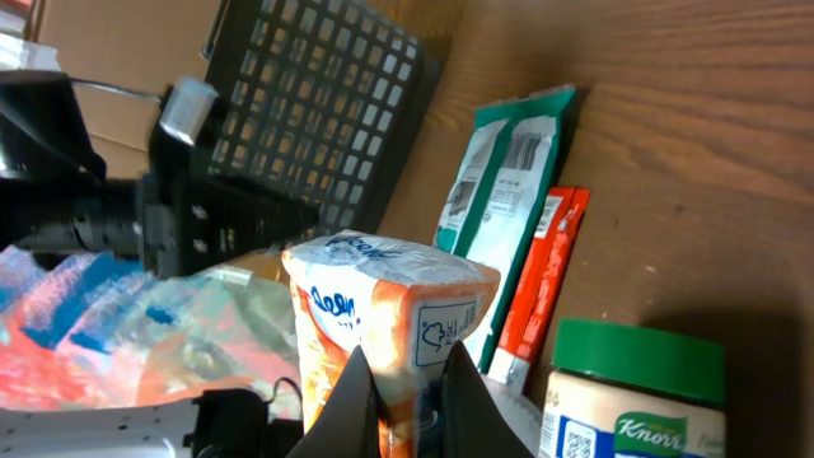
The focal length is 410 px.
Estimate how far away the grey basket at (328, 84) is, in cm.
50.8
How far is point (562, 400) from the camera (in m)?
0.17
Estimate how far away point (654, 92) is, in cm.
25.5
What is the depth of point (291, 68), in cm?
49.1
